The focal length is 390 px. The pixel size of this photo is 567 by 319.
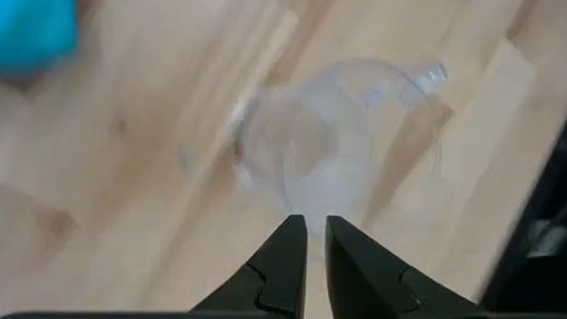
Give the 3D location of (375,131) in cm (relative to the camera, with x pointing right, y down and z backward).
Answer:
(5.9, -1.8, -25.2)

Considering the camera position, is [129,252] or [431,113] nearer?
[129,252]

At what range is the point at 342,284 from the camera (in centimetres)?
8.4

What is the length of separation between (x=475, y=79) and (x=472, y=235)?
4.54 inches

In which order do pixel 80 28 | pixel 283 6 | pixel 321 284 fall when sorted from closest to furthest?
pixel 80 28 < pixel 283 6 < pixel 321 284

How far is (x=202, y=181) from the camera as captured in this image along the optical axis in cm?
21.6

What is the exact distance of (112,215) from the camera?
0.20 metres

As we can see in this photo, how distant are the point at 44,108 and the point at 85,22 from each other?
0.04 m

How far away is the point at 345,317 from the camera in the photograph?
0.08 m

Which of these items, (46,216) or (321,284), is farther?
(321,284)

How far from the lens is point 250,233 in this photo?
0.751 ft

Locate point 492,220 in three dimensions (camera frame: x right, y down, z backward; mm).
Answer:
(160, 46, -297)

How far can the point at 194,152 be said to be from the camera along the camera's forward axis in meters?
0.21

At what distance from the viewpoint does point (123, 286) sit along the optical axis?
8.11 inches

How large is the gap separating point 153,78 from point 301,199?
108 millimetres

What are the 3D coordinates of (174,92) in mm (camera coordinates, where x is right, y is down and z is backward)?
(-57, -35, -206)

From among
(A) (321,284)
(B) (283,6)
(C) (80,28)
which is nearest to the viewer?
(C) (80,28)

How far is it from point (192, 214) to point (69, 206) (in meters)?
0.06

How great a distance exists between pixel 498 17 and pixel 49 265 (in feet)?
1.06

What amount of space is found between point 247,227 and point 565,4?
29.7 centimetres

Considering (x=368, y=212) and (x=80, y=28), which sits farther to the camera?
(x=368, y=212)

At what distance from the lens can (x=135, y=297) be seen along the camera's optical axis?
209 mm

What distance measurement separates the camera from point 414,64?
25.8cm
